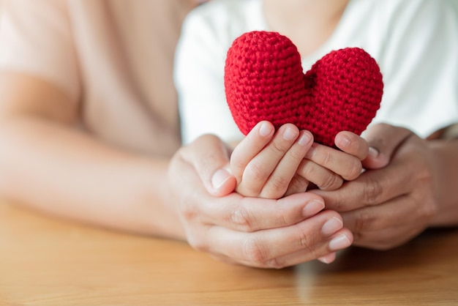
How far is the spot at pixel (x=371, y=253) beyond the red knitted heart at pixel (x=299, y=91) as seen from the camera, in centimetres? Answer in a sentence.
Along the optical axis, the spot at pixel (x=371, y=253) lies beyond the red knitted heart at pixel (x=299, y=91) by 14 cm.
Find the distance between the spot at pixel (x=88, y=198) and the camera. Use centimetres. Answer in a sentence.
Relative to the camera, the spot at pixel (x=88, y=198) sits at a depth of 84 cm.
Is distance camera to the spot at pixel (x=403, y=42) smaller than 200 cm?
yes
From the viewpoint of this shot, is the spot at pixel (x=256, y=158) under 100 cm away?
yes
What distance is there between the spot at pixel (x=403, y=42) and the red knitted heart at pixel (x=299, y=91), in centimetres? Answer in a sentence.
distance from the spot at pixel (x=403, y=42) to the red knitted heart at pixel (x=299, y=91) is roughly 32 cm
